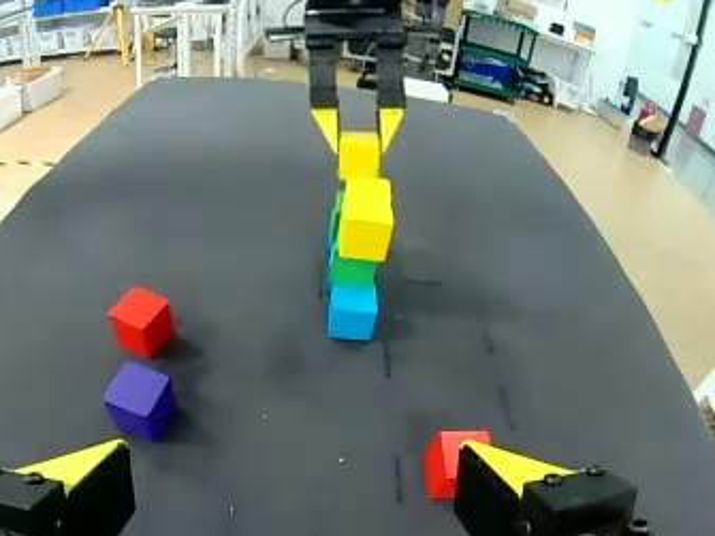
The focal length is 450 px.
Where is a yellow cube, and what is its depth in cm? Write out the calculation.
Position in the image: (366, 218)
Edge pixels: (340, 216), (393, 221)
Apparent span = sqrt((393 - 340)^2 + (221 - 216)^2) = 53 px
Real span ≈ 3.3 cm
Depth = focal length * real span / apparent span = 450 * 3.3 / 53 = 28.0 cm
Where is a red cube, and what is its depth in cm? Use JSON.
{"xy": [141, 317], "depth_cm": 27.3}
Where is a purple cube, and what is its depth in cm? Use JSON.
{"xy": [141, 402], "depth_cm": 22.6}
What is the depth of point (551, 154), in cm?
273.4
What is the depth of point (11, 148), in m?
2.138
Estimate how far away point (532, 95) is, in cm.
377.1
